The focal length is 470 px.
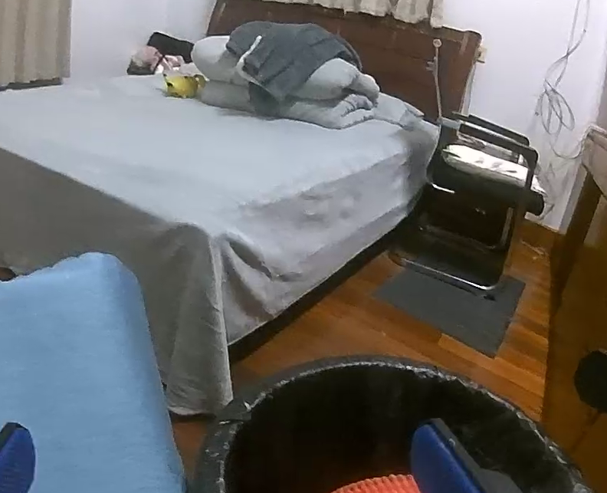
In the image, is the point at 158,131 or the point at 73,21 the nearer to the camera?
the point at 158,131

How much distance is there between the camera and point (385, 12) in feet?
7.498

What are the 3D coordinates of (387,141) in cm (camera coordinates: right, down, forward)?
(32.5, -39.7, 173.7)

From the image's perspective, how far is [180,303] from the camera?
2.904ft

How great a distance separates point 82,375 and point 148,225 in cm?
54.4

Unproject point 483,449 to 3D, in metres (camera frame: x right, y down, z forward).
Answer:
(0.188, 0.194, 0.413)

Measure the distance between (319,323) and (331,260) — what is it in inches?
7.36

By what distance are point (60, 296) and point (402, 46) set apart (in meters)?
2.320

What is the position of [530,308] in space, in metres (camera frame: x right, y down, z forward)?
(0.908, 0.220, 1.692)

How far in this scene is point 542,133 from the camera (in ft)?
6.936

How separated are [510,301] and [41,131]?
68.48 inches

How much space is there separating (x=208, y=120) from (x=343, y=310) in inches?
31.06

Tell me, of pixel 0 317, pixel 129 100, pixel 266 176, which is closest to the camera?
pixel 0 317

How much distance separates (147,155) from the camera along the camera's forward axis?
1071 millimetres

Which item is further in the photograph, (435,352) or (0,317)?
(435,352)

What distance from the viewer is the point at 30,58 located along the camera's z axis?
7.078 ft

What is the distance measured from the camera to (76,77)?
8.356 feet

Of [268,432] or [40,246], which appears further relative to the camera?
[40,246]

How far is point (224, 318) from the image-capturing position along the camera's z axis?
0.946 m

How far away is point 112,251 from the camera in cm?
95.4

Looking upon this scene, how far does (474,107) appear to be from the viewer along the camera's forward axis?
2.276m

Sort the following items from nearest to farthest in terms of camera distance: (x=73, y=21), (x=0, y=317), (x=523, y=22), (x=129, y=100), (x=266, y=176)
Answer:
(x=0, y=317) < (x=266, y=176) < (x=129, y=100) < (x=523, y=22) < (x=73, y=21)

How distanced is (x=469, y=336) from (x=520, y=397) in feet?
0.936
